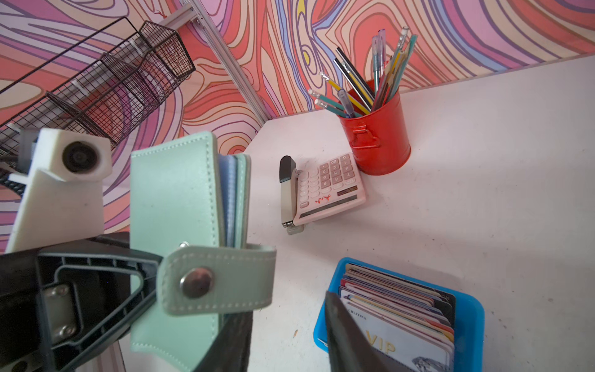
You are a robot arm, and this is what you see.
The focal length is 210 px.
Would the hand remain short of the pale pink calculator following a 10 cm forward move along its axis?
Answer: yes
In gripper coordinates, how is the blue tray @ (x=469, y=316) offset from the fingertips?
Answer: 15 cm right, 8 cm down, 4 cm forward
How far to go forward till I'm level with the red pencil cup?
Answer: 24 cm
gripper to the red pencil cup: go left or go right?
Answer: right
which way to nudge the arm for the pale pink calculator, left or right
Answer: right
